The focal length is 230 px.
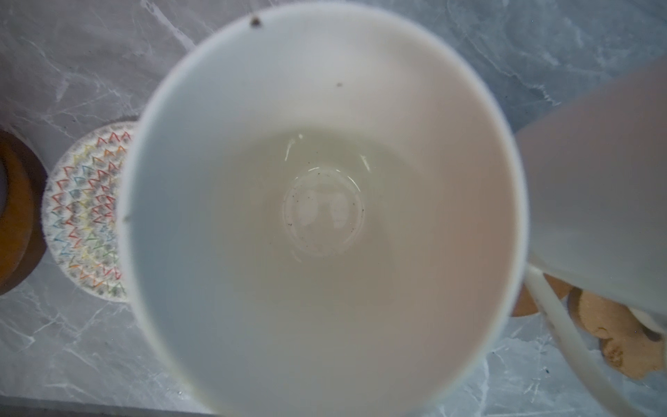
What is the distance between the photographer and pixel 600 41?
16.6 cm

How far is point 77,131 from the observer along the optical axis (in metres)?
0.156

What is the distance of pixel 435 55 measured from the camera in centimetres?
4.7

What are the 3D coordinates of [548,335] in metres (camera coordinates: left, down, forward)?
(-0.152, 0.085, 0.159)

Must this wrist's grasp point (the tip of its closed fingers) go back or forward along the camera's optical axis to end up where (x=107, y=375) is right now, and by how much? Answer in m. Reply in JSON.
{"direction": "forward", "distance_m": 0.057}

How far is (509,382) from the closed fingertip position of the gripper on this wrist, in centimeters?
15.4

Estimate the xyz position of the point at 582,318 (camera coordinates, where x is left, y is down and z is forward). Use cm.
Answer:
(-16.9, 7.2, 15.4)

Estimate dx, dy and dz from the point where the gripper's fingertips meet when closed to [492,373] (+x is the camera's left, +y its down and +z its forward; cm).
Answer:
(-11.3, 5.7, 6.3)

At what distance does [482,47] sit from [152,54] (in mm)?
227

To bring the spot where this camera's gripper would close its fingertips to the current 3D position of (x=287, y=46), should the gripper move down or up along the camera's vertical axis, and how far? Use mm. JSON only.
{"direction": "up", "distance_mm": 81}

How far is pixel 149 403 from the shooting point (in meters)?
0.152

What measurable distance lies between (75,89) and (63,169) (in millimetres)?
52

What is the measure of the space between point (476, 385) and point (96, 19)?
1.134ft

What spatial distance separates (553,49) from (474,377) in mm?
220

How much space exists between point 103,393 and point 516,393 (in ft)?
0.894

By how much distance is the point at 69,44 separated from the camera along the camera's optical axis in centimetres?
15.7

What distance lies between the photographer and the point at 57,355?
0.496 feet

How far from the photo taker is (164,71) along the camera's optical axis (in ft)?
0.519

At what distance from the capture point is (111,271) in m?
0.147

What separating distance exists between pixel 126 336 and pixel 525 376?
266mm

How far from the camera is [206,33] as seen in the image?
15.9 cm

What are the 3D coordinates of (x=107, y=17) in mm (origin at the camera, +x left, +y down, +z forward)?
(148, -117, 158)
